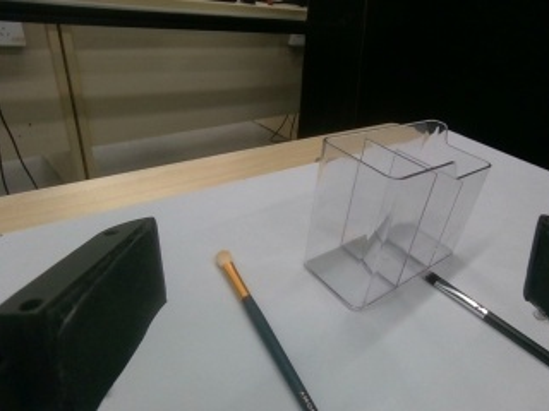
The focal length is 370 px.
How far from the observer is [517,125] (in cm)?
80.5

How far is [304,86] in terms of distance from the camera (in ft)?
4.507

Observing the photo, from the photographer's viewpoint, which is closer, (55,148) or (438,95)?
(438,95)

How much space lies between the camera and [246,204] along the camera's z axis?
1.132ft

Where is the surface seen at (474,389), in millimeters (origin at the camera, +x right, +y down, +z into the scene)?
(113, 105, 200)

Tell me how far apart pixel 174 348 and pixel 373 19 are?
1.213 metres

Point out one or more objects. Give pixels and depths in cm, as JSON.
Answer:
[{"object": "brush", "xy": [261, 329], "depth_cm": 22.2}, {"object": "box", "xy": [390, 209], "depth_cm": 20.7}]

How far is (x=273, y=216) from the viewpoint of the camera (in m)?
0.333

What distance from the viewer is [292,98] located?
6.240 feet

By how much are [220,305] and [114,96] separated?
4.335 feet

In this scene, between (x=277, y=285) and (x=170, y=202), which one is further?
(x=170, y=202)

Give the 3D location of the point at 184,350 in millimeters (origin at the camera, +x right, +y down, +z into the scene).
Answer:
(-49, 81, 212)

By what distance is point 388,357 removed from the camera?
0.216 meters

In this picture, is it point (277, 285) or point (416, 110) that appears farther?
point (416, 110)

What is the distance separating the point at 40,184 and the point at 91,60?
0.523 metres

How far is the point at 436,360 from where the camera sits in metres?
0.216

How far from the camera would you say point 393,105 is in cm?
115.2

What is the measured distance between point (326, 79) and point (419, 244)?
45.33 inches
